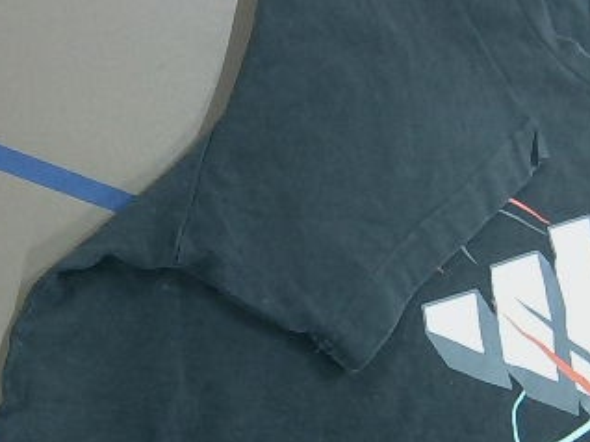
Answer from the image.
<question>Estimate the distance that separates the surface at x=67, y=405 and the surface at x=425, y=389. Give it in inches. Tell me briefly.</question>
<answer>About 7.0 inches.</answer>
<question>Estimate the distance that separates the surface at x=47, y=413 and the surface at x=114, y=357. Give it in inches. Tell me briefly.</question>
<answer>About 1.4 inches.</answer>
<question>Estimate the distance that separates the surface at x=47, y=223 and the surface at x=373, y=229. Give it in inches. Tell me briefly.</question>
<answer>About 6.2 inches.</answer>
<question>what is distance of the surface at x=47, y=413 to the camera
Give it in inches. Tell me briefly.</question>
<answer>Depth: 12.8 inches.</answer>
<question>Is the surface at x=216, y=372 less than 9 inches from the camera? Write 1 for yes and 0 for no.</question>
<answer>0</answer>
<question>How far is the surface at x=114, y=357 from me, looking through this camera (inches)? Tell me briefly.</question>
<answer>Somewhere near 13.5 inches.</answer>
<question>depth of the surface at x=67, y=405
Give it in inches. Tell me briefly.</question>
<answer>Somewhere near 13.0 inches.</answer>
<question>Of the surface at x=425, y=389 and the surface at x=47, y=223, which lies nearer to the camera? Tell me briefly.</question>
<answer>The closer one is the surface at x=47, y=223.</answer>
